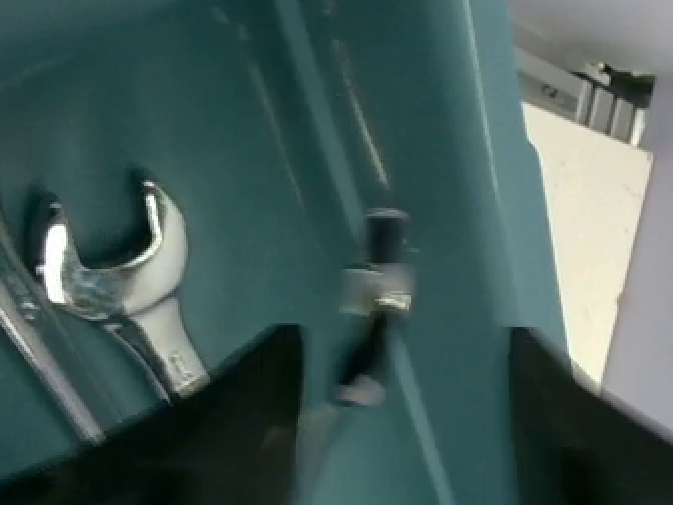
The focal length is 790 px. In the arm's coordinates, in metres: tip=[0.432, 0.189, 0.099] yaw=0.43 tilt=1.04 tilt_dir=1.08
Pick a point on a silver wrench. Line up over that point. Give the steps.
Silver wrench: pixel (131, 295)
Spot straight below the gripper: (139, 258)
Error right in the image: about -0.003 m
Error up in the image: about -0.009 m
Image right, in the arm's axes = (cos(yaw), sin(yaw)) = (cos(0.43), sin(0.43)) = (0.909, 0.417)
Image up, in the arm's axes = (-sin(yaw), cos(yaw)) = (-0.417, 0.909)
Move = error right * image right + error up * image up = -0.003 * (0.909, 0.417) + (-0.009) * (-0.417, 0.909) = (0.001, -0.009) m
Target = tip + move = (0.432, 0.189) + (0.001, -0.009) = (0.433, 0.180) m
Distance to move = sqrt(0.001^2 + (-0.009)^2) = 0.009 m
Lined up before the move (within 0.02 m)? 0.009 < 0.02, so yes
